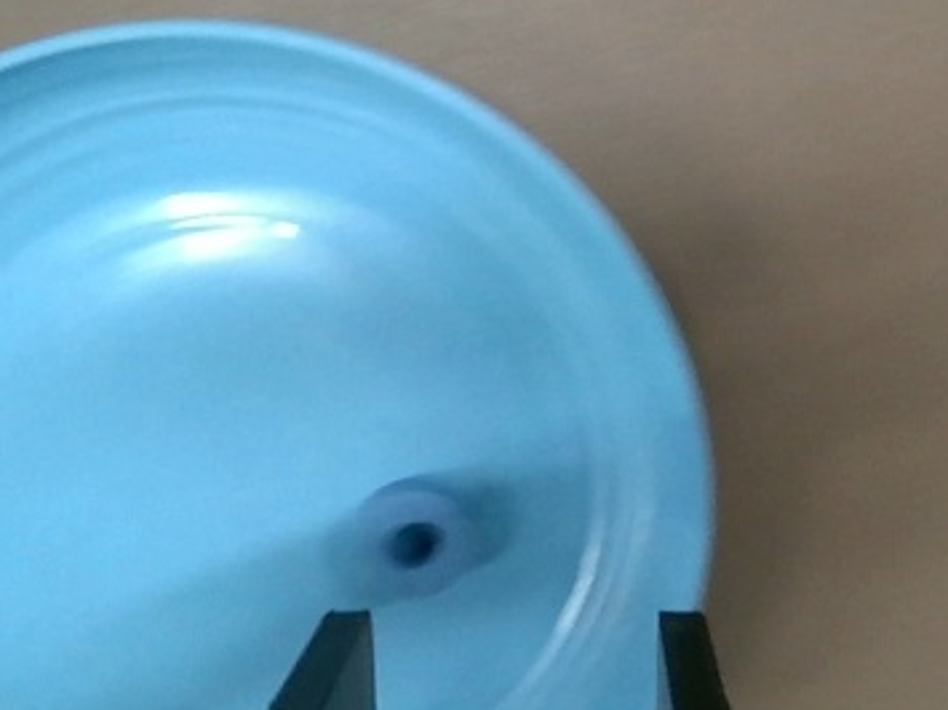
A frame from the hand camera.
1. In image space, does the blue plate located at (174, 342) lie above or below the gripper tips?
Above.
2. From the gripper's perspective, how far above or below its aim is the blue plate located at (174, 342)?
Up 1.7 inches.
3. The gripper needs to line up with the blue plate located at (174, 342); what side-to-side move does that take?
Left 2.9 inches.
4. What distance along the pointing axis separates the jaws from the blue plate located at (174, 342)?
2.2 inches.
